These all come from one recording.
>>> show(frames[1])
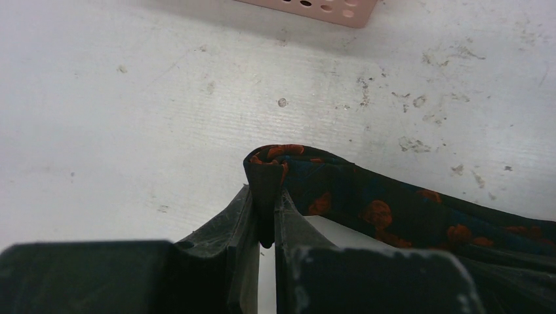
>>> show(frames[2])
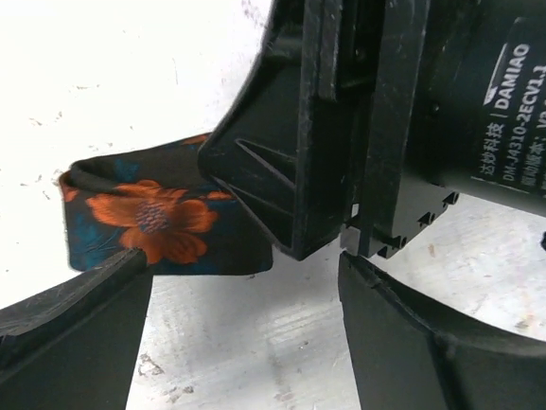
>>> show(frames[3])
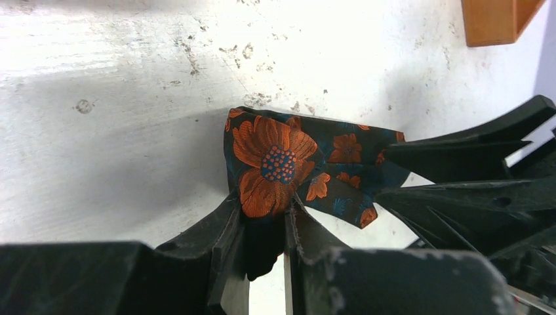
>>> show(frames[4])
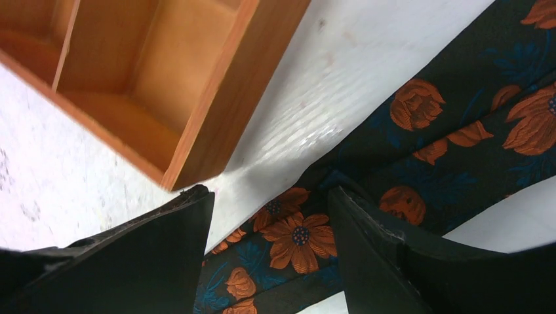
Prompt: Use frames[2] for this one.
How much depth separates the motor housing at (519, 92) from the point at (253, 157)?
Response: approximately 63 mm

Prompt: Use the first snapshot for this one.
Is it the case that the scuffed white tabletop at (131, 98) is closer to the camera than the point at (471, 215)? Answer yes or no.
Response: no

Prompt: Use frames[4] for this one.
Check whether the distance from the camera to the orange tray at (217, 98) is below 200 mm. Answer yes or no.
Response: yes

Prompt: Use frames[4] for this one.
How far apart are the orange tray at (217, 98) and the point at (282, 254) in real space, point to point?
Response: approximately 93 mm

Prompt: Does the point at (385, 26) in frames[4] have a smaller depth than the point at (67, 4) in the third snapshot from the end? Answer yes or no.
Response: yes

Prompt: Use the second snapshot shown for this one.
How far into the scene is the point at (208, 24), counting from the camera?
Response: approximately 215 mm

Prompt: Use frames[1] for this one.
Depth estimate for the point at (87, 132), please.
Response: approximately 237 mm

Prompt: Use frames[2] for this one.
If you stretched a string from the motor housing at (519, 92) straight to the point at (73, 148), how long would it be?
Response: approximately 199 mm

